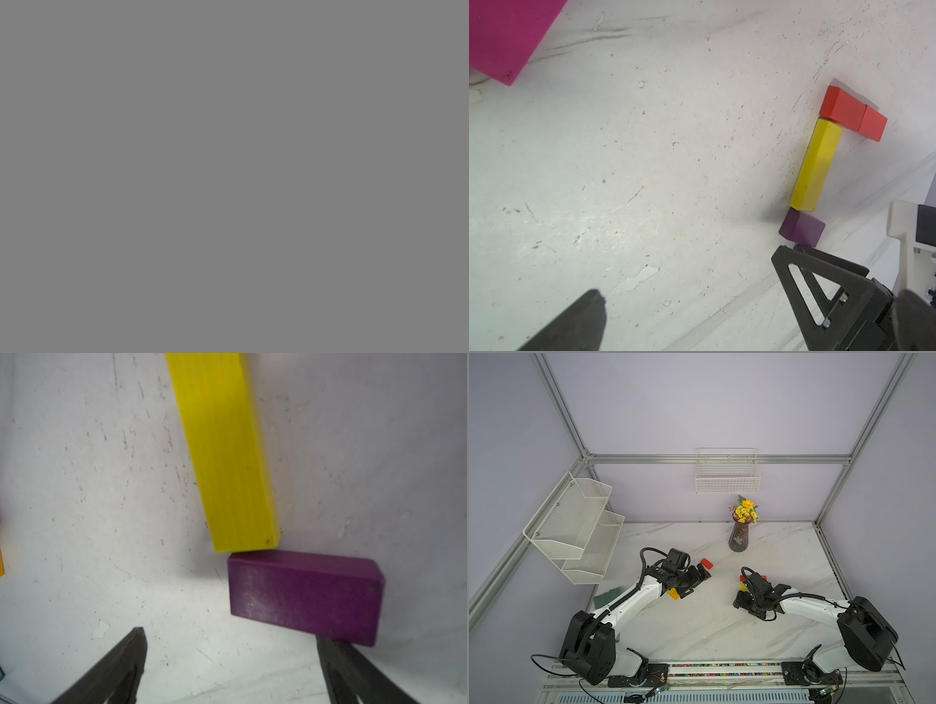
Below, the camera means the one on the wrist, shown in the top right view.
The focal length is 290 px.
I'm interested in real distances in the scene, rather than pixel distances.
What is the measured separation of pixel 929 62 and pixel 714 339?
44.2cm

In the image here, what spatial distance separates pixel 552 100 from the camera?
0.525 feet

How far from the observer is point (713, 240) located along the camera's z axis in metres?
0.254

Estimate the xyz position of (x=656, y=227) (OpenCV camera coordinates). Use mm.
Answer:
(-31, 33, 220)

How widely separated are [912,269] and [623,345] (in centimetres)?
23.4

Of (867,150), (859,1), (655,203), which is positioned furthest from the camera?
(867,150)

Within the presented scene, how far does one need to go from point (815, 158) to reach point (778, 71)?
0.310 feet

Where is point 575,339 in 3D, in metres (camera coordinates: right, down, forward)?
(-0.033, 0.041, 0.091)

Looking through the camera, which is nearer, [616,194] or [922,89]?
[616,194]

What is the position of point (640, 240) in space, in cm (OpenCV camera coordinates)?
(-4.0, 4.0, 21.8)

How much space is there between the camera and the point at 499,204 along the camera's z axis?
0.168m

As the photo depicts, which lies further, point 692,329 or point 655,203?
point 692,329

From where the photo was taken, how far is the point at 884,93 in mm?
325

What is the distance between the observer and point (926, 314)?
0.075 metres

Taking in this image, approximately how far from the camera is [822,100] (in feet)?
0.876

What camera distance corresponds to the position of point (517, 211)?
6.80 inches

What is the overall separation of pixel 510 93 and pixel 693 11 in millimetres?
104

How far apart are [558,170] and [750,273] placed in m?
0.200

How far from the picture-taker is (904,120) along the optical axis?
1.237ft

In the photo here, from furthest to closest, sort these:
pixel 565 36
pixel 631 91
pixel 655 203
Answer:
pixel 655 203
pixel 631 91
pixel 565 36

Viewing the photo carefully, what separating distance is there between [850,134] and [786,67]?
0.140 metres

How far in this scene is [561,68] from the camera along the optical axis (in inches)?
6.14
